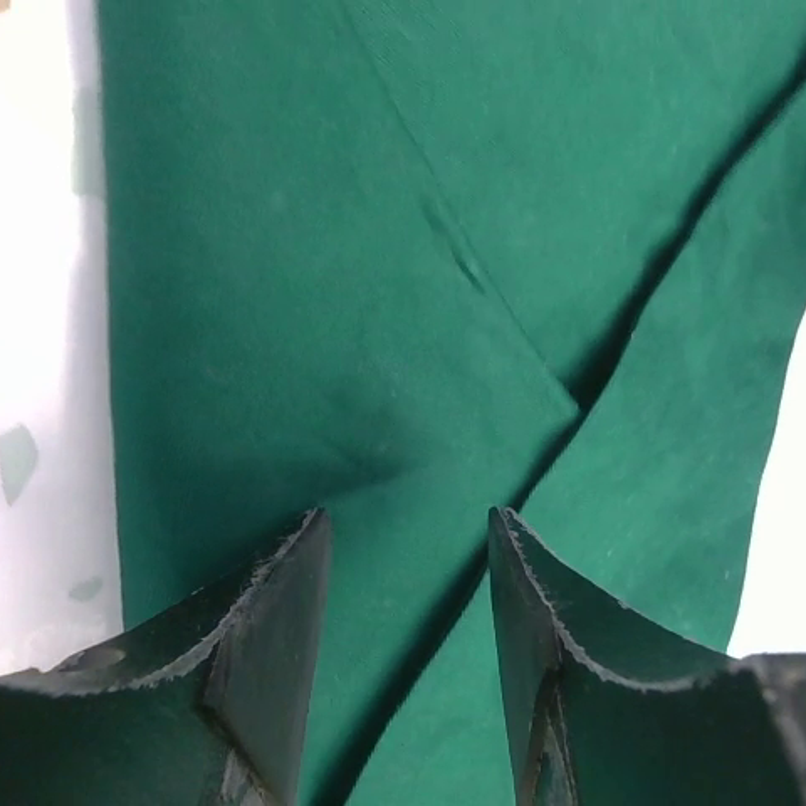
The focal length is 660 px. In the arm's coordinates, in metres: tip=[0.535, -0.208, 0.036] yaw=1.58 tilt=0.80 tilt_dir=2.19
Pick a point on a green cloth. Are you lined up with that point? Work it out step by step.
Green cloth: pixel (398, 217)
Spot straight below the gripper: (373, 491)
Error right in the picture ≈ 0.006 m
Error up in the picture ≈ 0.064 m
Picture right, in the arm's axes = (cos(yaw), sin(yaw)) = (cos(1.58), sin(1.58)) = (-0.009, 1.000)
Picture up, in the arm's axes = (-sin(yaw), cos(yaw)) = (-1.000, -0.009)
Move = error right × picture right + error up × picture up = 0.006 × (-0.009, 1.000) + 0.064 × (-1.000, -0.009) = (-0.064, 0.005) m
New position = tip + move = (0.535, -0.208) + (-0.064, 0.005) = (0.471, -0.203) m
Length of the move = √((-0.064)² + 0.005²) = 0.064 m
Lined up (within 0.02 m)? 0.064 ≥ 0.02, so no
